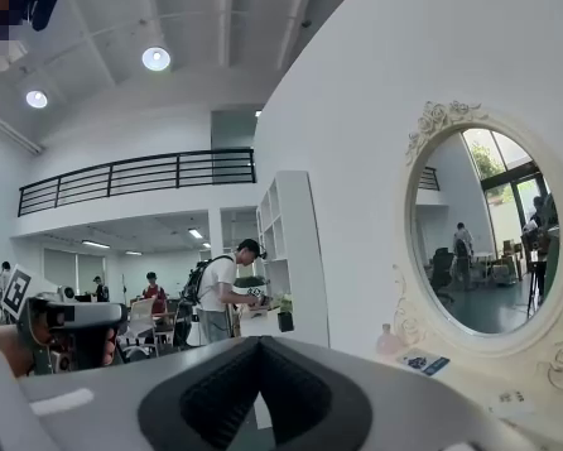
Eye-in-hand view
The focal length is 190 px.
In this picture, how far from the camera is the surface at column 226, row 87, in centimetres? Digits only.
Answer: 383.8
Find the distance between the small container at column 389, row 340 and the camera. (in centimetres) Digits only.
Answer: 58.4
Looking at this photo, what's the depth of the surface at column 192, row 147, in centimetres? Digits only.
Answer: 368.1
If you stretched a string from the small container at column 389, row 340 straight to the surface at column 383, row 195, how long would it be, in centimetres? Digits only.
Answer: 54.7
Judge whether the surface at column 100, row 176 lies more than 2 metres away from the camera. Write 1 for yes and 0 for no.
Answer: 1
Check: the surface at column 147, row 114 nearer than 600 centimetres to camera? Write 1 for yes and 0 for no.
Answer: 1
